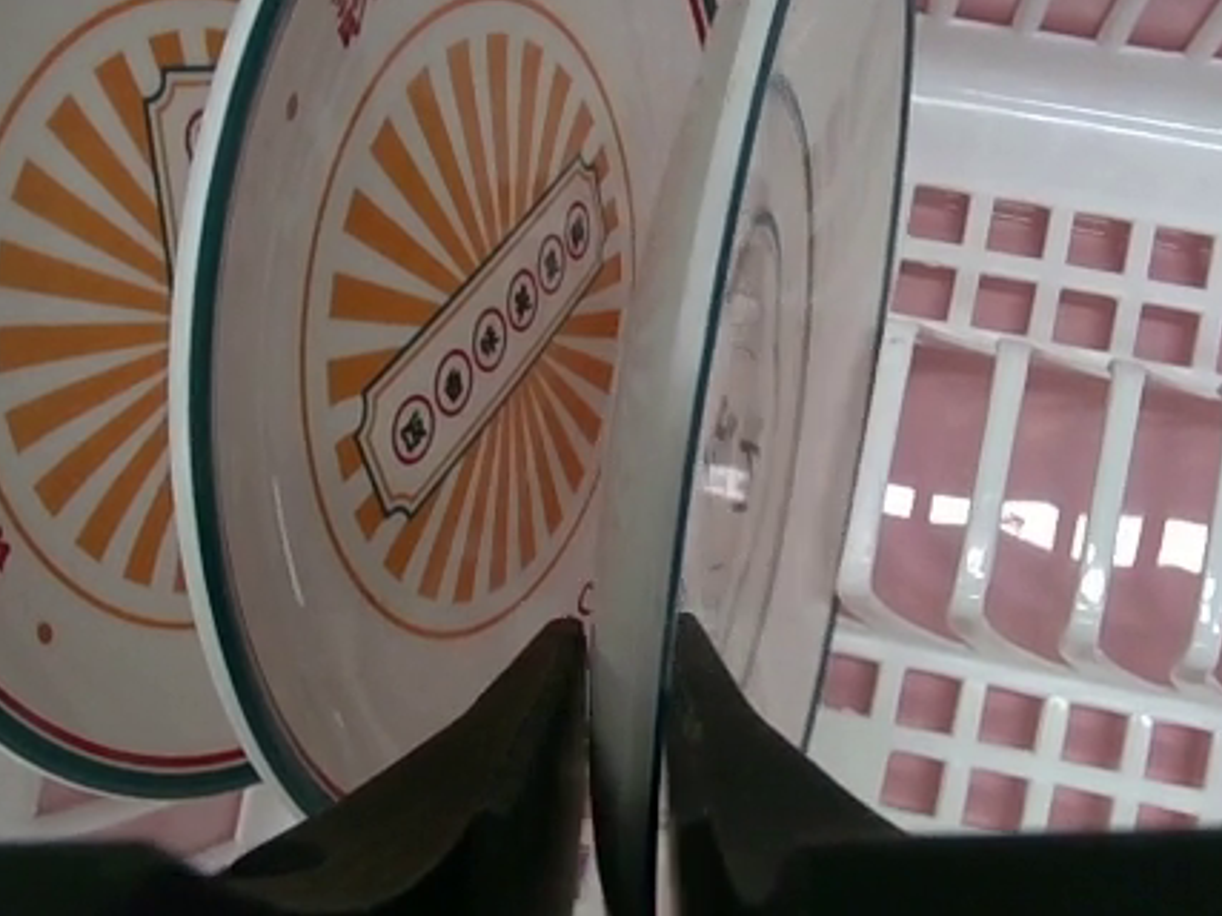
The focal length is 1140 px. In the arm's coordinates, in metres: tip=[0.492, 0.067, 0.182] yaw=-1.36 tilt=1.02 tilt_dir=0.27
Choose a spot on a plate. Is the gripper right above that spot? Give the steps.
Plate: at (32, 12)
Spot straight below the gripper: (701, 651)
Gap right in the image: about -0.079 m
Gap up in the image: about 0.086 m
Image right, in the arm's axes = (cos(yaw), sin(yaw)) = (cos(-1.36), sin(-1.36)) = (0.209, -0.978)
Image up, in the arm's axes = (-sin(yaw), cos(yaw)) = (0.978, 0.209)
Move = gap right * image right + gap up * image up = -0.079 * (0.209, -0.978) + 0.086 * (0.978, 0.209) = (0.068, 0.095) m
Target = tip + move = (0.492, 0.067) + (0.068, 0.095) = (0.560, 0.162) m
Length of the move = sqrt(0.068^2 + 0.095^2) = 0.117 m
Lined up (within 0.02 m)? 0.117 >= 0.02, so no
